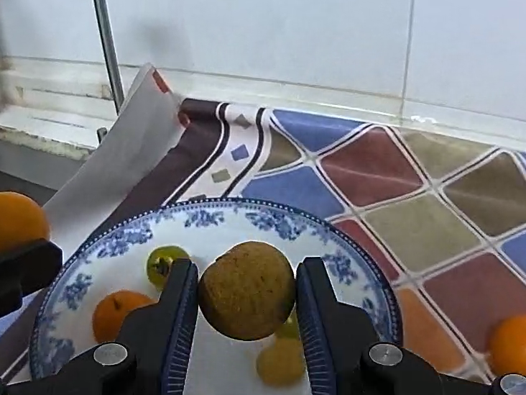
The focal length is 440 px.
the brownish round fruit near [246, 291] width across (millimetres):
27
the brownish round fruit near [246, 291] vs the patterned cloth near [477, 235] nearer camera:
brownish round fruit
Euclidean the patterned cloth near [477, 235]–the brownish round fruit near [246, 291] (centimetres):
25.9
